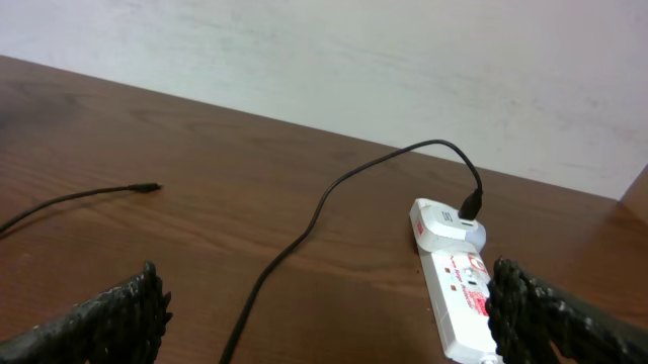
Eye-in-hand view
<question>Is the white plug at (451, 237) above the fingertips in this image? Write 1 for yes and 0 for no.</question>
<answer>1</answer>
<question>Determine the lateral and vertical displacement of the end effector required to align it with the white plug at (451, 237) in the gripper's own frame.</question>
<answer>13.3 cm right and 12.3 cm down</answer>
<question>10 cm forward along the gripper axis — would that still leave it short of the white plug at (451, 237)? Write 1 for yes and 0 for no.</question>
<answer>1</answer>
